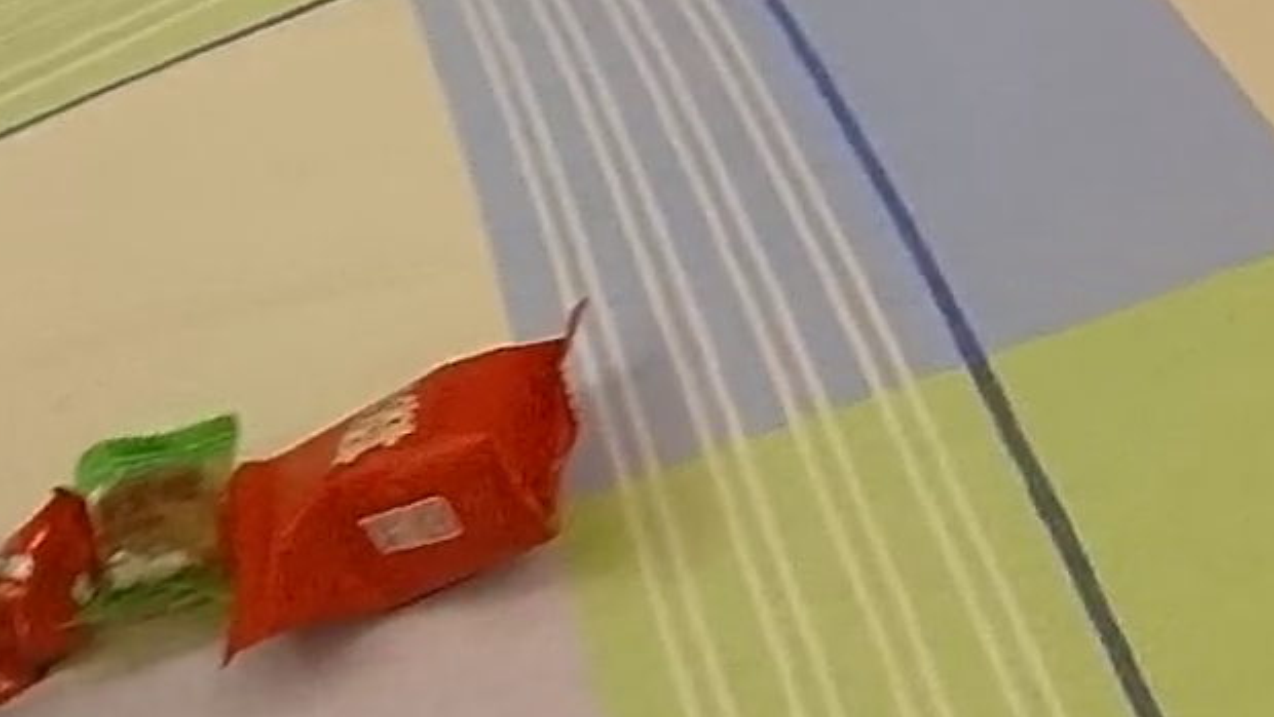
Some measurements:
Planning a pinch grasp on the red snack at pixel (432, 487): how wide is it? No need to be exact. approximately 1 in
